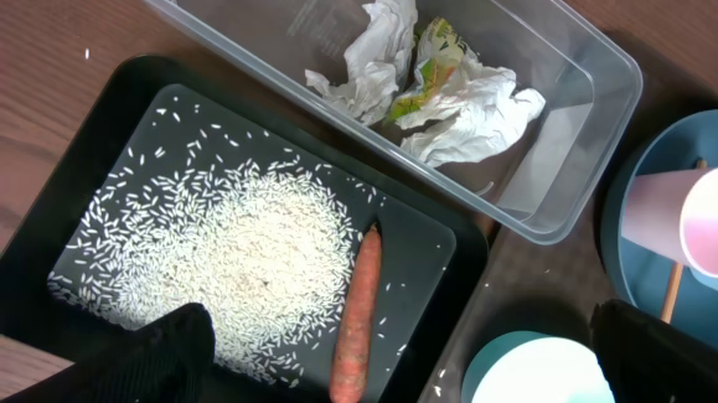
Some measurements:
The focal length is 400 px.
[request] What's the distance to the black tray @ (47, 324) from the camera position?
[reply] 25.6 cm.
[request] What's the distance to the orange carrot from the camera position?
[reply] 28.3 cm.
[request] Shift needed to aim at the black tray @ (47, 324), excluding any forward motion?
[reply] Left: 22.6 cm, down: 12.4 cm.
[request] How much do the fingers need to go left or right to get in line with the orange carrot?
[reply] Left: 3.3 cm.
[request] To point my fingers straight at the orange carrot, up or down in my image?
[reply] Down.
